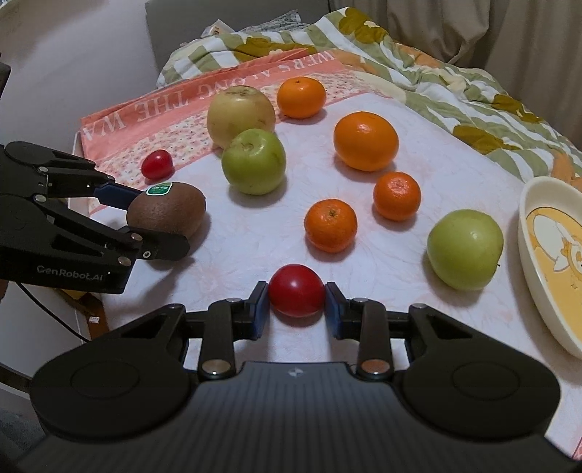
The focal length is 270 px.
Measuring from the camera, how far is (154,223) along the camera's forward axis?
0.16m

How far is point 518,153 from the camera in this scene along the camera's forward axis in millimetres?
499

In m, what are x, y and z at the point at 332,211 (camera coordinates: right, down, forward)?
(0.025, -0.008, 0.175)

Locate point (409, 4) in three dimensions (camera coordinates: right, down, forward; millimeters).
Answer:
(578, -1103, 932)

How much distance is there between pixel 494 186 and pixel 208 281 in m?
0.28

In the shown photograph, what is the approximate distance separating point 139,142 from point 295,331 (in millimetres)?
307

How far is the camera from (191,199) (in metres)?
0.18

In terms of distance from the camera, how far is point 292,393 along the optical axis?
49mm

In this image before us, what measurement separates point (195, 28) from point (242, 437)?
57.86 inches

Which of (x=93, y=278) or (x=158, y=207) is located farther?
(x=158, y=207)

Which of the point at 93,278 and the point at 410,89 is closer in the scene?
the point at 93,278

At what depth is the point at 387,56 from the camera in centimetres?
84.7

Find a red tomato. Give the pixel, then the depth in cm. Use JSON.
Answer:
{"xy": [297, 291], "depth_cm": 14.0}

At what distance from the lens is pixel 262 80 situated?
0.40 m

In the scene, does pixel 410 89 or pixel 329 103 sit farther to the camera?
pixel 410 89

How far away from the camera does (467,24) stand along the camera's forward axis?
2.479ft

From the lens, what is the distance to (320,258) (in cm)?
18.7

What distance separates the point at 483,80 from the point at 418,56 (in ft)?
1.05
